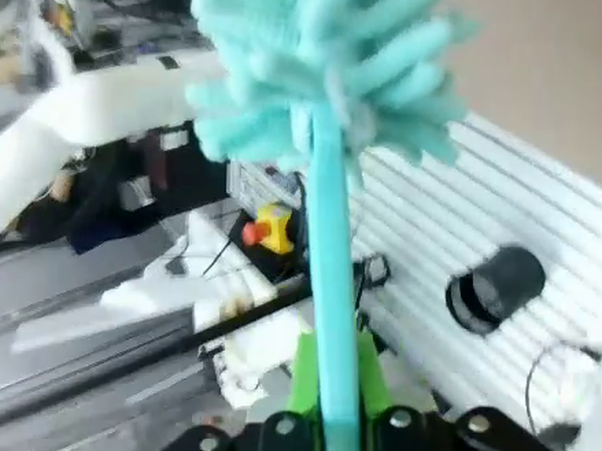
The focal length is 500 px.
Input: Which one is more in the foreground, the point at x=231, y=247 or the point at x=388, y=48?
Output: The point at x=388, y=48 sits closer.
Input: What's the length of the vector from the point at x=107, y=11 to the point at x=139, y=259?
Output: My estimate is 2.22 m.
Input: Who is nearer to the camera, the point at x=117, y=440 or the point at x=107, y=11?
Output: Looks like the point at x=107, y=11.
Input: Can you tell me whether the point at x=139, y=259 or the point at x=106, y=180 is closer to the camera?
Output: The point at x=106, y=180 is nearer.
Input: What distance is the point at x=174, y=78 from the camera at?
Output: 0.74 m.
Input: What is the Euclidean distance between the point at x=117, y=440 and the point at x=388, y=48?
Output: I get 2.89 m.
